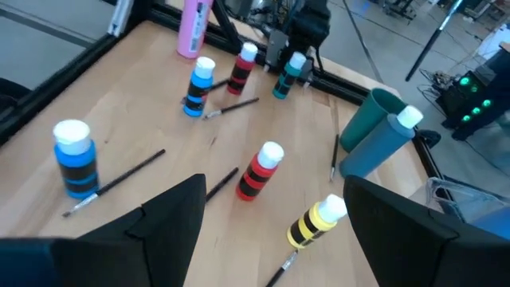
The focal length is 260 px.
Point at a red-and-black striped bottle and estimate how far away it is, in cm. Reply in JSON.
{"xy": [259, 171], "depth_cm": 32.4}
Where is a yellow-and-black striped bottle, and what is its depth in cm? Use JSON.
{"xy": [315, 222], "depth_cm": 30.6}
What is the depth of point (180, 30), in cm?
51.2
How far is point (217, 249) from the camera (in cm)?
31.1
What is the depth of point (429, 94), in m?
3.378
